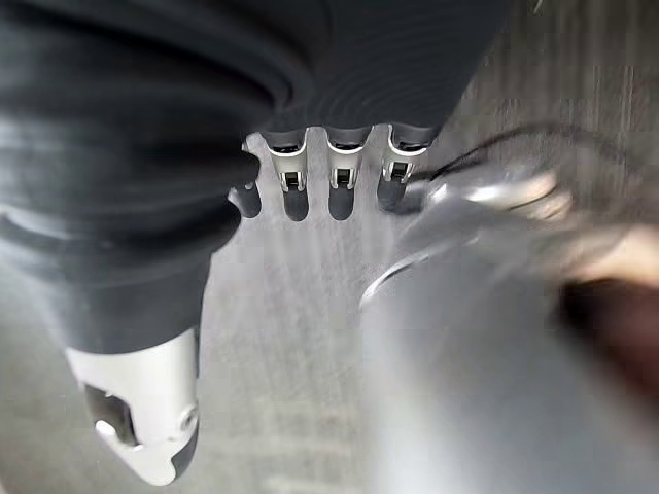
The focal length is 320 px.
The real-world distance between the surface at <108, 258> and the surface at <291, 232> is approximately 66.0 cm.
The surface at <235, 429> appears at a camera distance of 95.8 cm.
The surface at <108, 258> and the surface at <272, 226> differ in depth, and the closer of them is the surface at <108, 258>.
Checking the surface at <302, 64> against the surface at <291, 232>, the one with less depth is the surface at <302, 64>.
The estimated depth of the surface at <224, 176> from the camera is 6.1 cm.
The surface at <497, 127> has a depth from the camera of 56.5 cm.
